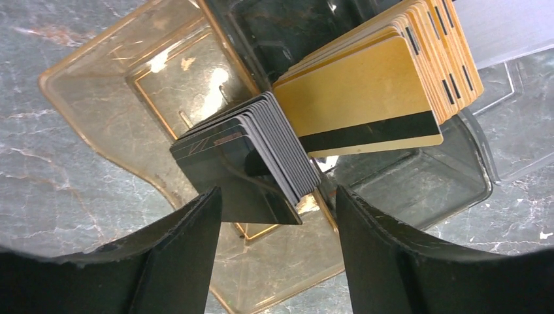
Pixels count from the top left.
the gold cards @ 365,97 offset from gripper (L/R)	4cm to the right.
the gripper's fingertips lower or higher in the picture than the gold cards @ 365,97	Lower.
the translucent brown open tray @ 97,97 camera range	18cm.
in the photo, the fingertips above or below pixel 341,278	Above.
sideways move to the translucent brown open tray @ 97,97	12cm to the left.
